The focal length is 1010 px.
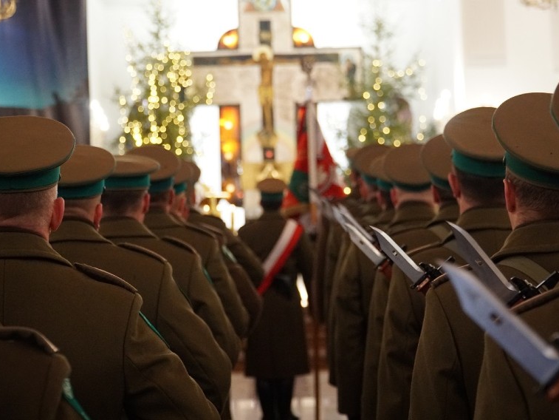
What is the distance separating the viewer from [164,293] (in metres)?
3.18

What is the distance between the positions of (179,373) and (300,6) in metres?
21.9

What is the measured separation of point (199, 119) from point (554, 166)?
20.8 m

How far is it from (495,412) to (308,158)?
10.1m

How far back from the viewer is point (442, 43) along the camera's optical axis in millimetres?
20901

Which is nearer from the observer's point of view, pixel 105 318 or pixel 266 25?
pixel 105 318

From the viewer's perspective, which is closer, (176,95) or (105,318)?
(105,318)

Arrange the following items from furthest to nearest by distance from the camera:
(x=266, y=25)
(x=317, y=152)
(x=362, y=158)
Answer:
(x=266, y=25), (x=317, y=152), (x=362, y=158)

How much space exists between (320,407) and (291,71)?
14.9m

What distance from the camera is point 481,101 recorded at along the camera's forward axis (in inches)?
732

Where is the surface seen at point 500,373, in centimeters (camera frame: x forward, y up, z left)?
(192, -31, -42)

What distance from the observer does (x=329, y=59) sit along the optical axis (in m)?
22.7

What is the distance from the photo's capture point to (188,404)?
7.77 feet

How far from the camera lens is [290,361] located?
27.4 feet

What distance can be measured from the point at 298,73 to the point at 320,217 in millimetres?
12520

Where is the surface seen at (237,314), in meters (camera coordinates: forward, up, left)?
(5.06, -0.52, 0.21)

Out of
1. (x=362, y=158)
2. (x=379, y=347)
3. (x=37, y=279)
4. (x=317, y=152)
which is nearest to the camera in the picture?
(x=37, y=279)

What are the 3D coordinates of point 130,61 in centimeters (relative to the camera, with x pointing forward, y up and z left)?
(2027, 297, 298)

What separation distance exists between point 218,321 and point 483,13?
1566 cm

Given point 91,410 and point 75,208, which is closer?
point 91,410

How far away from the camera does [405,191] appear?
5.13 metres

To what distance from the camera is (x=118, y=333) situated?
7.71ft

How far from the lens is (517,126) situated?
2553mm
